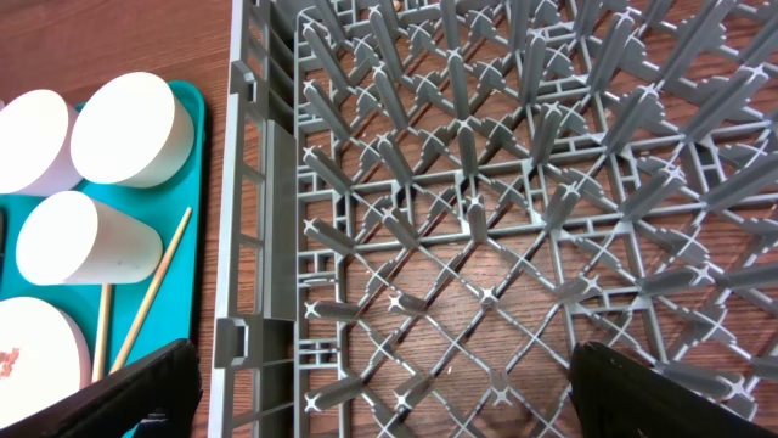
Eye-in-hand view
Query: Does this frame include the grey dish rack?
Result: yes
